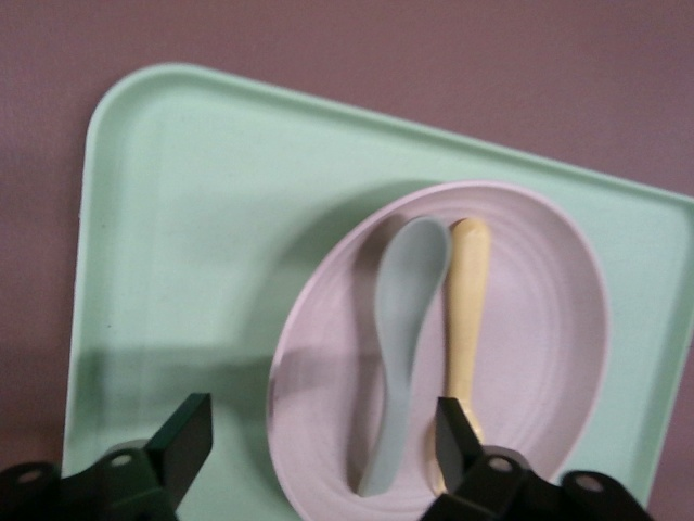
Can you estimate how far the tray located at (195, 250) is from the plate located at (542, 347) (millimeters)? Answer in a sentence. The actual distance between the plate located at (542, 347) and the tray located at (195, 250) is close to 189 millimeters.
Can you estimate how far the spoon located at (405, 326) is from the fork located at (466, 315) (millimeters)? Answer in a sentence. The actual distance between the fork located at (466, 315) and the spoon located at (405, 326) is close to 35 millimeters.
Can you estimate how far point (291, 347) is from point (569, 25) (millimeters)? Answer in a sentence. The actual distance between point (569, 25) and point (291, 347) is close to 224 millimeters.
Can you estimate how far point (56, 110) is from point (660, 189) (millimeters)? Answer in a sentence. The actual distance between point (660, 189) and point (56, 110) is close to 314 millimeters.
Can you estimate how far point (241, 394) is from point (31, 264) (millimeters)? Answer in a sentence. The actual distance between point (31, 264) and point (241, 394) is close to 97 millimeters.
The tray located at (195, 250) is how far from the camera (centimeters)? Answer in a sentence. The tray located at (195, 250) lies at roughly 17.2 centimeters from the camera.
